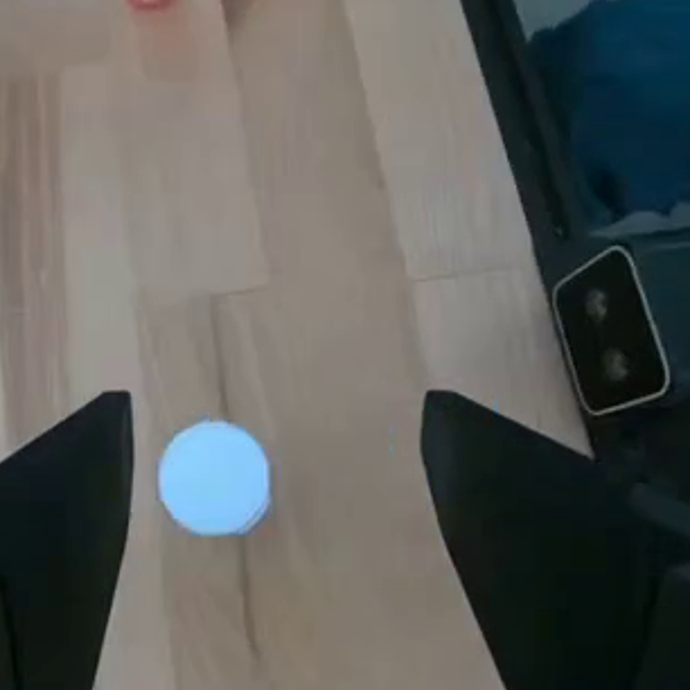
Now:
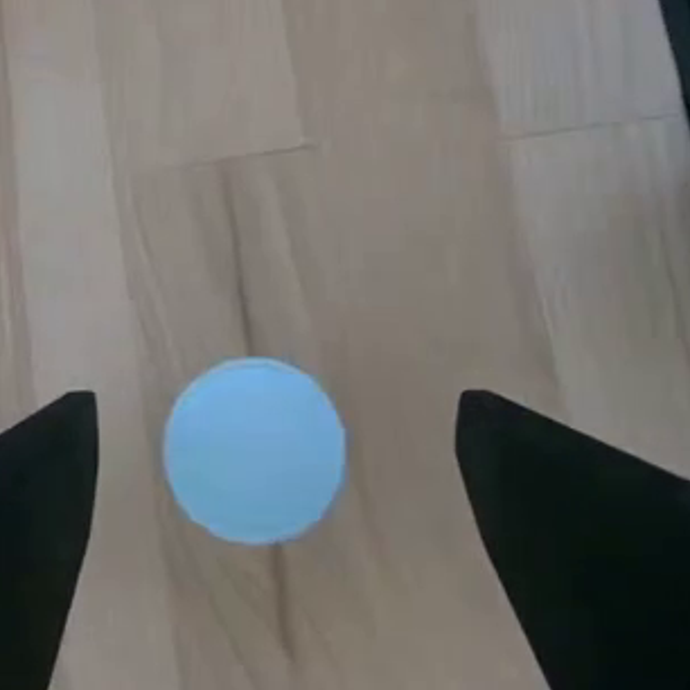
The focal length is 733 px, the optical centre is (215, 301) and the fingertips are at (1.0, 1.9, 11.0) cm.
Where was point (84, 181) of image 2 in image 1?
[114, 310]
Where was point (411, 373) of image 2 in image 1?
[339, 440]
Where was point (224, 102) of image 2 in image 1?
[212, 255]
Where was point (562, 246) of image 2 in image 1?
[450, 357]
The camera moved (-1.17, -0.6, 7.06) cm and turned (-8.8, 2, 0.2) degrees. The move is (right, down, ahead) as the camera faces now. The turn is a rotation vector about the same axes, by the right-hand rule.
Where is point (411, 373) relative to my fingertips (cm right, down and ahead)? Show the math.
In image 1: (339, 440)
Lens distortion: small
Without the rotation = (339, 440) rotated by (8.8, -2, -0.2) degrees = (311, 325)
Shift in x = 311 - 411 = -100 px
Pixels from centre = 311 - 215 = 96 px
Depth = (focal length * move right - pixels from centre * move ahead) / shift = (733 * (-1.17) - 96 * 7.06) / (-100) = (-857.61 - 677.76) / (-100) = -1535.37 / (-100) = 15.4 cm
Right of the camera = (x - centre x) * depth / focal length = (411 - 215) * 15.4 / 733 = 4.1 cm
Down from the camera = (y - centre y) * depth / focal length = (373 - 301) * 15.4 / 733 = 1.5 cm
From the fingertips = (right, down, depth) - fingertips = (4.1, 1.5, 15.4) - (1.0, 1.9, 11.0) = (3.1, -0.4, 4.4) cm
Between the fingers? no
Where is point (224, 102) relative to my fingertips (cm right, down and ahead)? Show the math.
In image 1: (212, 255)
Lens distortion: small
Without the rotation = (212, 255) rotated by (8.8, -2, -0.2) degrees = (186, 140)
Shift in x = 186 - 224 = -38 px
Pixels from centre = 186 - 215 = -29 px
Depth = (focal length * move right - pixels from centre * move ahead) / shift = (733 * (-1.17) - (-29) * 7.06) / (-38) = (-857.61 - (-204.74)) / (-38) = -652.87 / (-38) = 17.2 cm
Right of the camera = (x - centre x) * depth / focal length = (224 - 215) * 17.2 / 733 = 0.2 cm
Down from the camera = (y - centre y) * depth / focal length = (102 - 301) * 17.2 / 733 = -4.7 cm
From the fingertips = (right, down, depth) - fingertips = (0.2, -4.7, 17.2) - (1.0, 1.9, 11.0) = (-0.8, -6.6, 6.2) cm
Between the fingers? no
